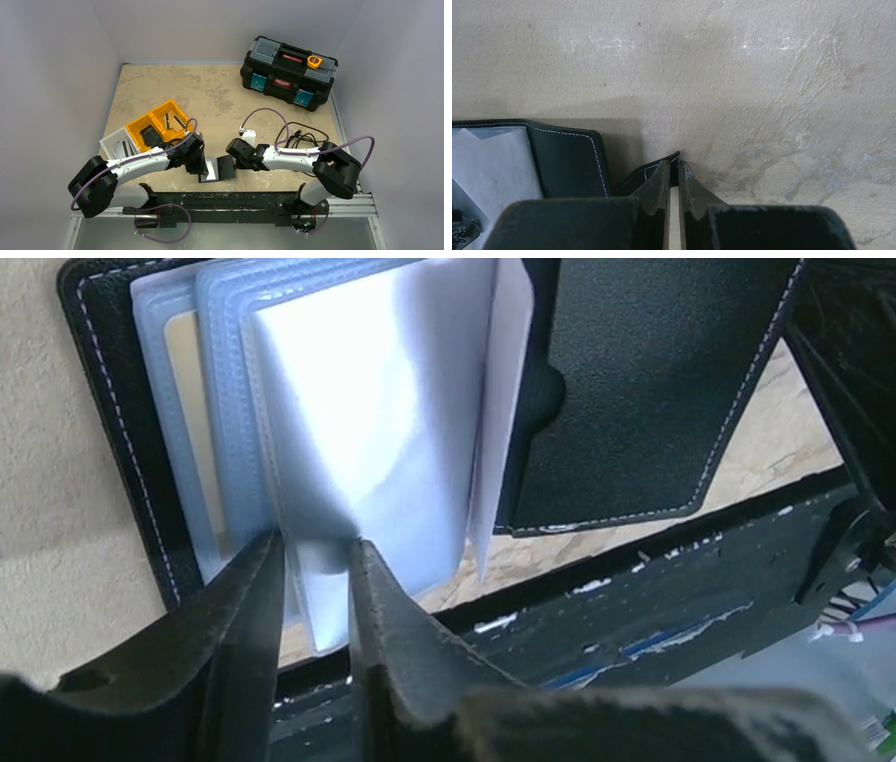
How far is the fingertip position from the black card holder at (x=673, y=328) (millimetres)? 96 mm.
